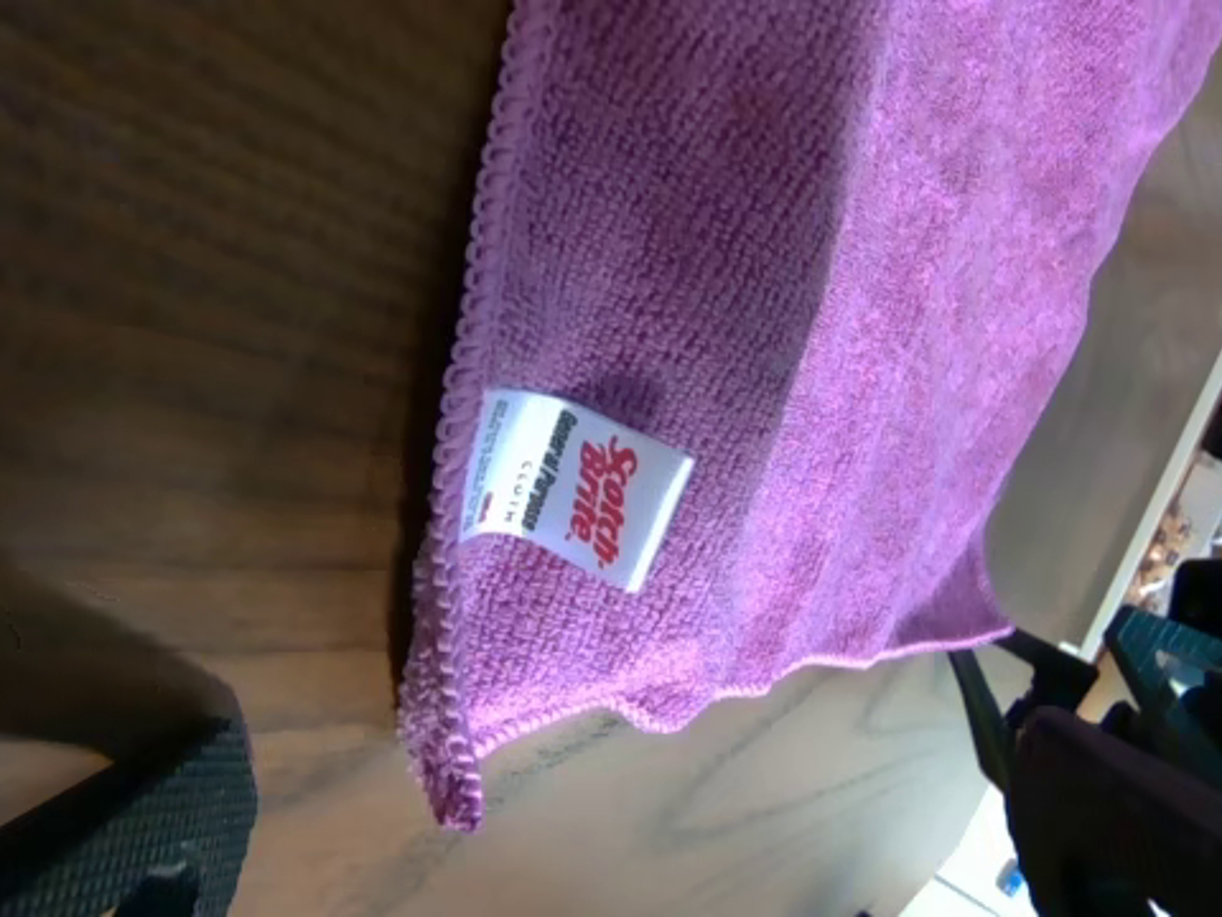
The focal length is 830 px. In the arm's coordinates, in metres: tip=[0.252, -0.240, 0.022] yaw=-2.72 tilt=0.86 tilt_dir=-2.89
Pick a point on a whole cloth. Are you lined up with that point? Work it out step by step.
Whole cloth: at (803, 187)
Going straight down, the gripper lands at: (466, 647)
Gap right in the picture ≈ 0.061 m
Gap up in the picture ≈ 0.049 m
Picture right, in the arm's axes = (cos(yaw), sin(yaw)) = (cos(-2.72), sin(-2.72)) = (-0.912, -0.409)
Picture up, in the arm's axes = (-sin(yaw), cos(yaw)) = (0.409, -0.912)
Move = gap right × picture right + gap up × picture up = 0.061 × (-0.912, -0.409) + 0.049 × (0.409, -0.912) = (-0.036, -0.070) m
Target = tip + move = (0.252, -0.240) + (-0.036, -0.070) = (0.216, -0.310) m
Length of the move = √((-0.036)² + (-0.070)²) = 0.079 m
Lined up (within 0.02 m)? 0.079 ≥ 0.02, so no
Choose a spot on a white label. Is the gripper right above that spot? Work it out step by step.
White label: at (576, 482)
Going straight down, the gripper lands at: (466, 647)
Gap right in the picture ≈ 0.018 m
Gap up in the picture ≈ 0.018 m
Picture right, in the arm's axes = (cos(yaw), sin(yaw)) = (cos(-2.72), sin(-2.72)) = (-0.912, -0.409)
Picture up, in the arm's axes = (-sin(yaw), cos(yaw)) = (0.409, -0.912)
Move = gap right × picture right + gap up × picture up = 0.018 × (-0.912, -0.409) + 0.018 × (0.409, -0.912) = (-0.009, -0.024) m
Target = tip + move = (0.252, -0.240) + (-0.009, -0.024) = (0.243, -0.264) m
Length of the move = √((-0.009)² + (-0.024)²) = 0.026 m
Lined up (within 0.02 m)? 0.026 ≥ 0.02, so no
